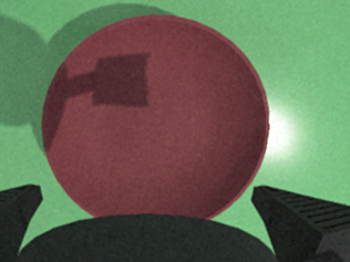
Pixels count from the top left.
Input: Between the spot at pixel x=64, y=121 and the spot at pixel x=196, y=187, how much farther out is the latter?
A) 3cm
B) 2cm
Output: A
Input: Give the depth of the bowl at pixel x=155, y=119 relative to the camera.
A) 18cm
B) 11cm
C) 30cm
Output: A
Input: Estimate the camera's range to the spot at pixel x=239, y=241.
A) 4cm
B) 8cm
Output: A
